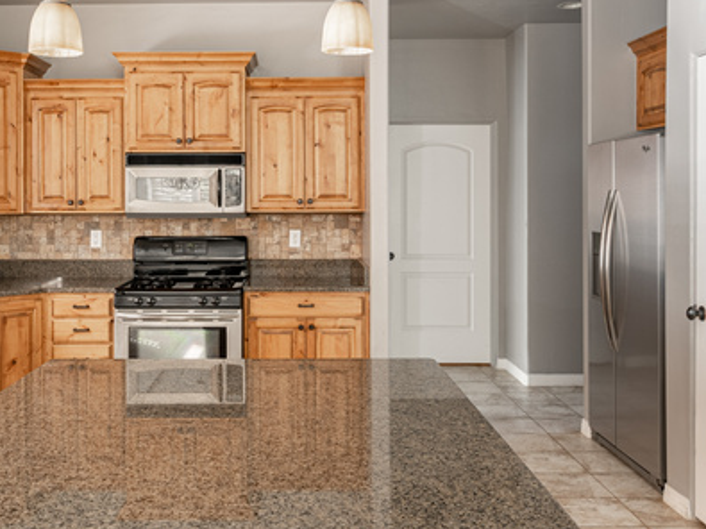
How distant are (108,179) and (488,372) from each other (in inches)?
134

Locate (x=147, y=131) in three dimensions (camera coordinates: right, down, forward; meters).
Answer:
(-1.25, -0.81, 4.99)

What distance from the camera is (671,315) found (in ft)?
13.2

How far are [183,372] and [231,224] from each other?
2960 millimetres

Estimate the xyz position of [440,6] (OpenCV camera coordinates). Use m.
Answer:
(0.56, -1.72, 5.59)

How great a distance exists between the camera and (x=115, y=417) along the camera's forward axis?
80.5 inches

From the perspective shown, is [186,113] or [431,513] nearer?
[431,513]

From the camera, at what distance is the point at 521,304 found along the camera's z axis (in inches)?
259

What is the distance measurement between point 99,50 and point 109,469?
4256mm

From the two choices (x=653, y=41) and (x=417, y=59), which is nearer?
(x=653, y=41)

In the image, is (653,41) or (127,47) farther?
(127,47)

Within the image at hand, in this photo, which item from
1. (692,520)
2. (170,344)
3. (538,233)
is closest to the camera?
(692,520)

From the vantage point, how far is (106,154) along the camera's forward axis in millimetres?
5077

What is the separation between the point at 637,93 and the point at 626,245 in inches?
38.1

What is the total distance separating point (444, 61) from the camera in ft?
22.2

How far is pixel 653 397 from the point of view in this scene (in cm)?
430

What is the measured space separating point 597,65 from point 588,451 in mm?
2187

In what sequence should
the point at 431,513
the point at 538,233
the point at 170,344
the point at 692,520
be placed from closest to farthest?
the point at 431,513 < the point at 692,520 < the point at 170,344 < the point at 538,233

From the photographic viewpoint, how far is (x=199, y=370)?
2600 mm

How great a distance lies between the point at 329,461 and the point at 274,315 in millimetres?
3107

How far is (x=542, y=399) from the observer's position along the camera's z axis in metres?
6.10

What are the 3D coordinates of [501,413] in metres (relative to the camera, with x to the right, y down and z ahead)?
(0.92, 0.94, 5.65)

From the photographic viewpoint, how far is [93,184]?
5091 millimetres
